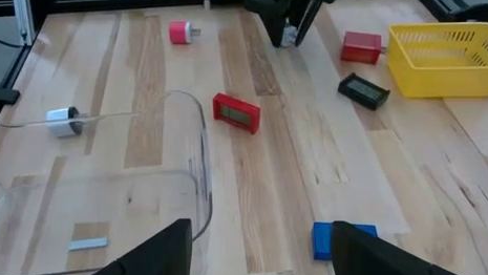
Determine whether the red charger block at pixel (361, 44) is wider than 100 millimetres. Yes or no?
No
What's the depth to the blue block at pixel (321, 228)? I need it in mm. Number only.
342
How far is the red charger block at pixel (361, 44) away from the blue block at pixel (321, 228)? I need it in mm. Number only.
334
